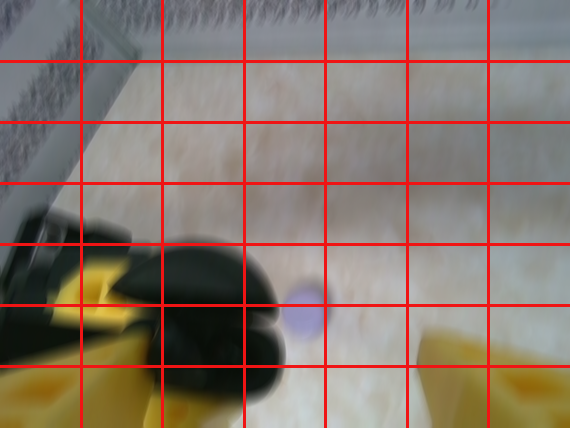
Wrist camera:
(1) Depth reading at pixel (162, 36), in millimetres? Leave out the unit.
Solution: 675
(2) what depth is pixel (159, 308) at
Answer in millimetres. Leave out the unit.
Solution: 105
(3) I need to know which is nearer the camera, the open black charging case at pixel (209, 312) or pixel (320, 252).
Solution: open black charging case at pixel (209, 312)
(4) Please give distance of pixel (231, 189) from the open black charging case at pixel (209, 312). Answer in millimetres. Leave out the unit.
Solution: 385
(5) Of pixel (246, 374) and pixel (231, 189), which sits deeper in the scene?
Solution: pixel (231, 189)
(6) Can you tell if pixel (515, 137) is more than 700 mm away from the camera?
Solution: nope
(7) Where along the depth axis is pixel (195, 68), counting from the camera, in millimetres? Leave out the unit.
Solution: 626
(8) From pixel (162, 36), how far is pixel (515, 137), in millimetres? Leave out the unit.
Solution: 632
